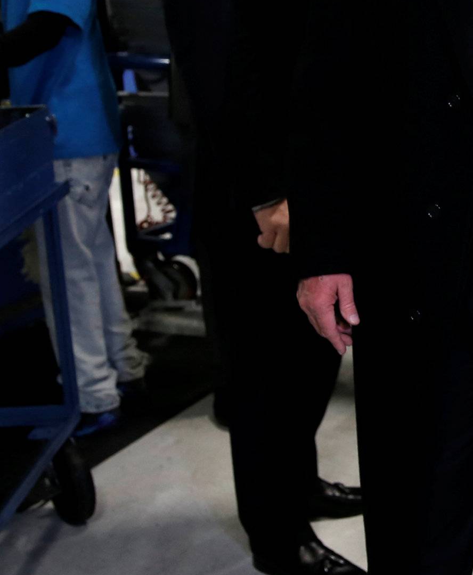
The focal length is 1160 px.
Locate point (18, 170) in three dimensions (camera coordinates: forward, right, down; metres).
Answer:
(2.18, -0.41, -0.22)

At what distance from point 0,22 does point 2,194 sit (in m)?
1.28

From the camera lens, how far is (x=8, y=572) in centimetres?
235

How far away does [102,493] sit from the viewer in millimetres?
2663

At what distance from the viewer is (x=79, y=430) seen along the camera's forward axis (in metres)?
2.93

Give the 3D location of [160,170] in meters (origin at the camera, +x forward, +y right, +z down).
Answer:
(3.54, -0.23, -0.36)

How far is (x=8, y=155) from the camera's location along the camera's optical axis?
2121mm

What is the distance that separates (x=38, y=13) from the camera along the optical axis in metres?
2.56

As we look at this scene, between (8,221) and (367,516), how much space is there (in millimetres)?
951

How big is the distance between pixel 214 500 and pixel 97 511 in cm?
26

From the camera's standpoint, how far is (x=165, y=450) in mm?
2850

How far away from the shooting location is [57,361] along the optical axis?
9.34 ft

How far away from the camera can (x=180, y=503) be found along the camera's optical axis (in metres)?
2.58

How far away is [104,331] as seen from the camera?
10.2ft

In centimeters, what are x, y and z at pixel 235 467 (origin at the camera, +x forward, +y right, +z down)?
(216, 0, 33)
